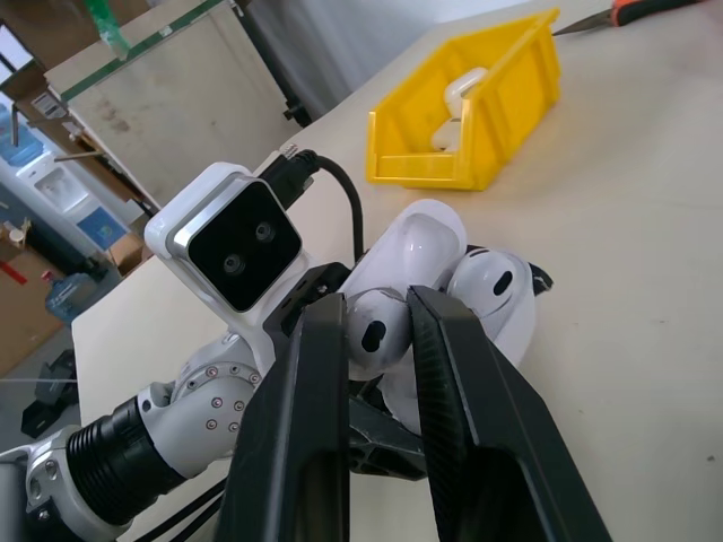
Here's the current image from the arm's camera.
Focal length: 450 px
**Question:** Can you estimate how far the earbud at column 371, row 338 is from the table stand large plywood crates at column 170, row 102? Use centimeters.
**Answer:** About 113.3 centimeters

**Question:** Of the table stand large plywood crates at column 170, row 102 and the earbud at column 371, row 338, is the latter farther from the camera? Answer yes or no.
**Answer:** No

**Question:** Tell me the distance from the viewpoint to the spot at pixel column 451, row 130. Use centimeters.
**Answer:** About 43.6 centimeters

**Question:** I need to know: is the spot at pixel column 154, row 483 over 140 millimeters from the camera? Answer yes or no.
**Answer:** Yes

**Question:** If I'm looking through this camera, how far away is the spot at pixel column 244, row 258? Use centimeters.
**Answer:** About 17.5 centimeters

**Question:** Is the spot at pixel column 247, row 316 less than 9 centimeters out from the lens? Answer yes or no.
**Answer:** No

